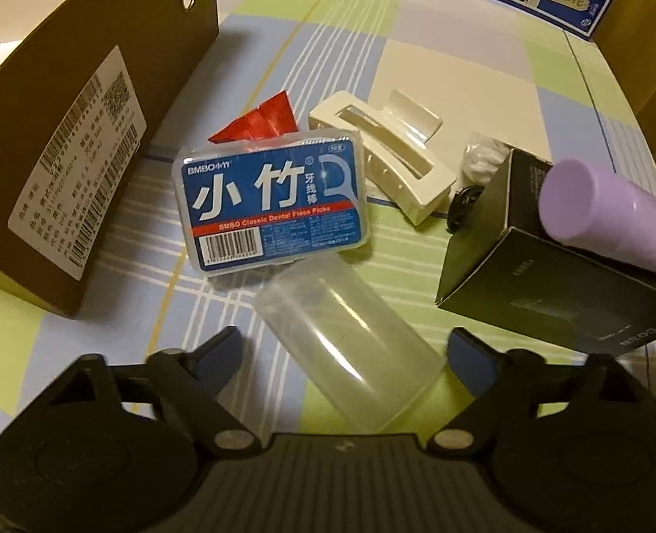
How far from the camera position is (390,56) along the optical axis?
27.0cm

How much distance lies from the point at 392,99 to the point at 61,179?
179mm

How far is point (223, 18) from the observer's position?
27.7cm

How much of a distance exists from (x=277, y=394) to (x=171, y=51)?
212 mm

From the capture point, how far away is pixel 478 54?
0.289 metres

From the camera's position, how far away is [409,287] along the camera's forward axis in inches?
7.54

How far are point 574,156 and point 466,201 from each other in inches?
5.77

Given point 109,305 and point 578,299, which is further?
point 109,305

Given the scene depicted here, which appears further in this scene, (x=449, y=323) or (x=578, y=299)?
(x=449, y=323)

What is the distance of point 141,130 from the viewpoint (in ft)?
0.632

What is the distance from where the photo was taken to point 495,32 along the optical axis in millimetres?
314

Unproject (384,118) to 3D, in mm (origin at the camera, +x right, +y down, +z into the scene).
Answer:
(32, -84, 200)

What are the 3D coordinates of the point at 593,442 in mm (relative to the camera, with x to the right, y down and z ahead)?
(48, 34, 50)

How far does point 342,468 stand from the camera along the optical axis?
0.184 ft

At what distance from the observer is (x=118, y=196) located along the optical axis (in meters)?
0.192

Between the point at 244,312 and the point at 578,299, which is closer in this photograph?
the point at 578,299

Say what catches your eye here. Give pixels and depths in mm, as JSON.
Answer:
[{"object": "brown cardboard box", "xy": [78, 134], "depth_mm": 134}, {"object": "purple tube", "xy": [616, 219], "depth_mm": 91}, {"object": "checked tablecloth", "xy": [435, 73], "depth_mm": 267}, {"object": "black carton", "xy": [556, 274], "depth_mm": 129}, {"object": "blue dental floss box", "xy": [274, 209], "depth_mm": 160}, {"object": "red wrapper", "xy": [259, 123], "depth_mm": 188}]

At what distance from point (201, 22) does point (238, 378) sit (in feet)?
0.792
